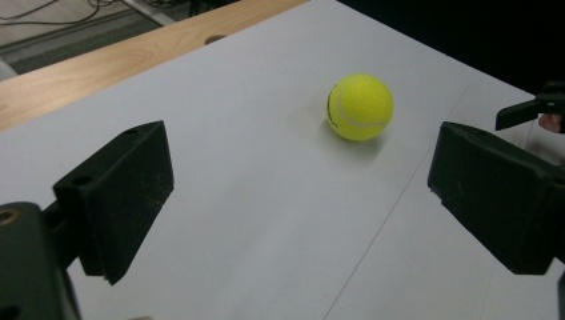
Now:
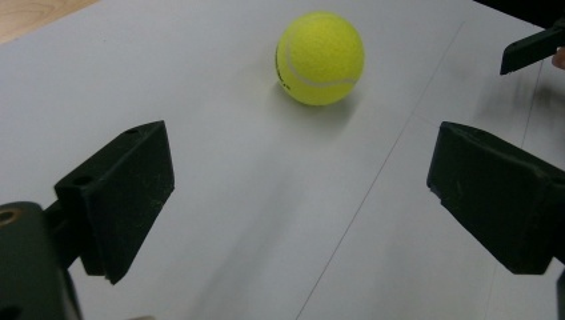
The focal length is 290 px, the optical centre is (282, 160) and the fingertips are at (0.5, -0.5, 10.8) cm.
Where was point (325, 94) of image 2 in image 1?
[363, 132]
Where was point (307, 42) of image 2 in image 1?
[354, 94]
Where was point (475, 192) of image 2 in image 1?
[474, 191]
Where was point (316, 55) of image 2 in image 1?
[360, 104]
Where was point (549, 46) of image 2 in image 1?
[533, 110]
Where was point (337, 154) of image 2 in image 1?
[367, 178]
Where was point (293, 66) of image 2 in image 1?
[342, 110]
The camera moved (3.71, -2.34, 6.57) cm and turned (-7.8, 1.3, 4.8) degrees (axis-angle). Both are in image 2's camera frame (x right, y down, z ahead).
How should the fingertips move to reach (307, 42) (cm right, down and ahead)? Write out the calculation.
Same point in image 1: (354, 94)
Lens distortion: small
Without the rotation = (354, 94) rotated by (7.8, -1.3, -4.8) degrees = (342, 46)
Parallax in x = 342 - 307 = 35 px
Pixels from centre = 342 - 282 = 60 px
Depth = (focal length * move right - pixels from centre * move ahead) / parallax = (290 * 3.71 - 60 * 6.57) / 35 = (1075.9 - 394.2) / 35 = 681.7 / 35 = 19.5 cm
Right of the camera = (x - centre x) * depth / focal length = (307 - 282) * 19.5 / 290 = 1.7 cm
Down from the camera = (y - centre y) * depth / focal length = (42 - 160) * 19.5 / 290 = -7.9 cm
From the fingertips = (right, down, depth) - fingertips = (1.7, -7.9, 19.5) - (0.5, -0.5, 10.8) = (1.2, -7.4, 8.7) cm
If I closed now, would that point be between the fingertips? no
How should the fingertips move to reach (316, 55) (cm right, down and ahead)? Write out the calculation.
Same point in image 1: (360, 104)
Lens distortion: small
Without the rotation = (360, 104) rotated by (7.8, -1.3, -4.8) degrees = (349, 56)
Parallax in x = 349 - 316 = 33 px
Pixels from centre = 349 - 282 = 67 px
Depth = (focal length * move right - pixels from centre * move ahead) / parallax = (290 * 3.71 - 67 * 6.57) / 33 = (1075.9 - 440.19) / 33 = 635.71 / 33 = 19.3 cm
Right of the camera = (x - centre x) * depth / focal length = (316 - 282) * 19.3 / 290 = 2.3 cm
Down from the camera = (y - centre y) * depth / focal length = (55 - 160) * 19.3 / 290 = -7.0 cm
From the fingertips = (right, down, depth) - fingertips = (2.3, -7.0, 19.3) - (0.5, -0.5, 10.8) = (1.8, -6.5, 8.5) cm
If I closed now, would that point be between the fingertips? no
